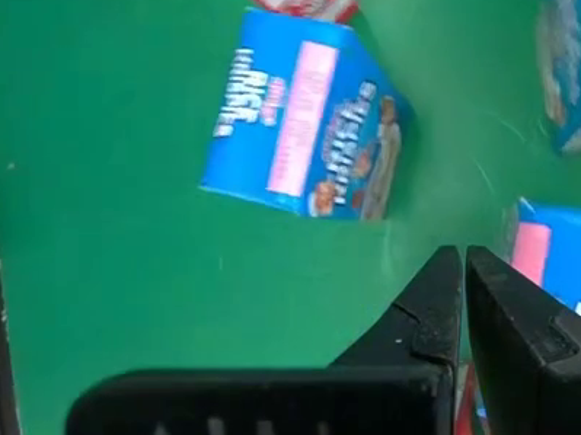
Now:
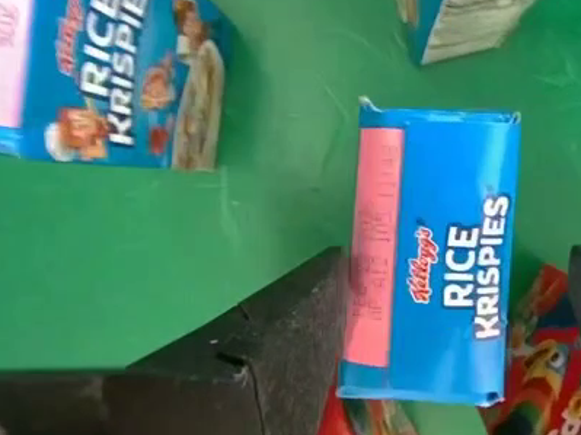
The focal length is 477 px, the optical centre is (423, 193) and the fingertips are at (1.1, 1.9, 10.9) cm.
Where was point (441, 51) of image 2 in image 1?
[580, 144]
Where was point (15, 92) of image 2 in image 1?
[301, 173]
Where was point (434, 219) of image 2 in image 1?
[566, 295]
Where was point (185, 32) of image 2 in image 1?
[383, 121]
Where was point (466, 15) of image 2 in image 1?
out of view
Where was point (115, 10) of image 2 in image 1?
[352, 114]
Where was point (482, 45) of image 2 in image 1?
out of view
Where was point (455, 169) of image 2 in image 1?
out of view
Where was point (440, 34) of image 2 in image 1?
[580, 136]
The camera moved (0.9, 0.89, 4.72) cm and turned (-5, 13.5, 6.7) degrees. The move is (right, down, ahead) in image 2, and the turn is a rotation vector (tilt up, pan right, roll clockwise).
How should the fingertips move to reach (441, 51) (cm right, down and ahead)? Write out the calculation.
Match in image 1: (580, 144)
Lens distortion: small
With the camera's turn undone = (580, 144) rotated by (5, -13.5, -6.7) degrees = (455, 94)
Parallax in y = 94 - 51 = 43 px
Pixels from centre = 94 - 193 = -99 px
Depth = (focal length * move down - pixels from centre * move ahead) / parallax = (477 * 0.89 - (-99) * 4.72) / 43 = (424.53 - (-467.28)) / 43 = 891.81 / 43 = 20.7 cm
Right of the camera = (x - centre x) * depth / focal length = (441 - 423) * 20.7 / 477 = 0.8 cm
Down from the camera = (y - centre y) * depth / focal length = (51 - 193) * 20.7 / 477 = -6.2 cm
From the fingertips = (right, down, depth) - fingertips = (0.8, -6.2, 20.7) - (1.1, 1.9, 10.9) = (-0.3, -8.1, 9.8) cm
Between the fingers? no
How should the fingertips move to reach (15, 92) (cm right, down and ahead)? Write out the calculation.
Match in image 1: (301, 173)
Lens distortion: small
With the camera's turn undone = (301, 173) rotated by (5, -13.5, -6.7) degrees = (166, 150)
Parallax in x = 166 - 15 = 151 px
Pixels from centre = 166 - 423 = -257 px
Depth = (focal length * move right - pixels from centre * move ahead) / parallax = (477 * 0.9 - (-257) * 4.72) / 151 = (429.3 - (-1213.04)) / 151 = 1642.34 / 151 = 10.9 cm
Right of the camera ~ -9.5 cm
Down from the camera ~ -2.3 cm
From the fingertips = (right, down, depth) - fingertips = (-9.5, -2.3, 10.9) - (1.1, 1.9, 10.9) = (-10.6, -4.2, 0.0) cm
Between the fingers? no
